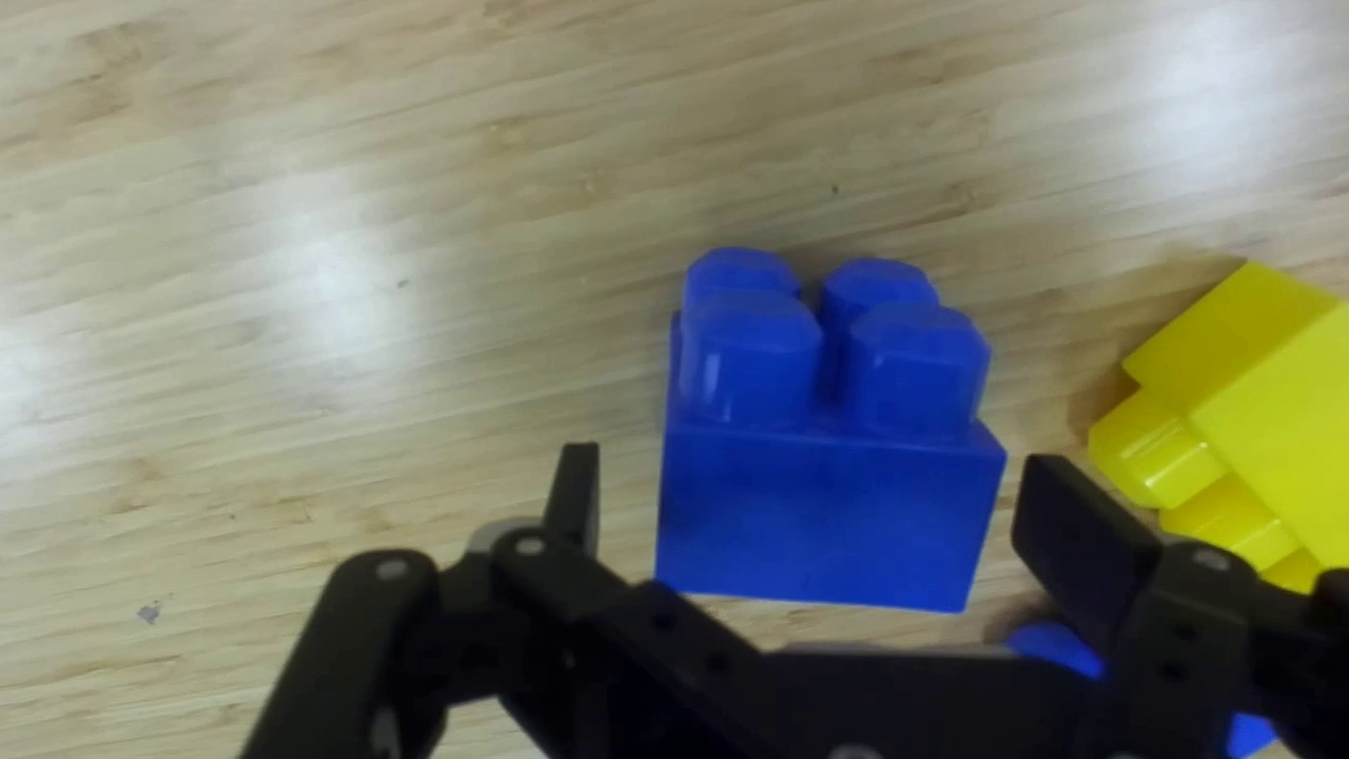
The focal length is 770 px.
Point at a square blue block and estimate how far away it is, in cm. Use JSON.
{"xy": [828, 518], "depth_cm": 14.6}
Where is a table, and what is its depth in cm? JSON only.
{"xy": [316, 138], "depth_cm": 18.0}
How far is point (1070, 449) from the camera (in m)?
0.209
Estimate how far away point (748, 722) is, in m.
0.074
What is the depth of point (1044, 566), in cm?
14.9
